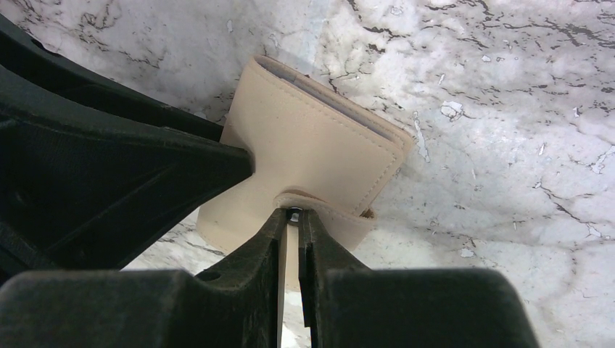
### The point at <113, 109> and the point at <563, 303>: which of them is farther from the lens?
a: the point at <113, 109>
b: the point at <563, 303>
b

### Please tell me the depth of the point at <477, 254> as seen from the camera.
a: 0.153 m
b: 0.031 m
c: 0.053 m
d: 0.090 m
a

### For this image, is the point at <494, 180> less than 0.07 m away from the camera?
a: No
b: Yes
a

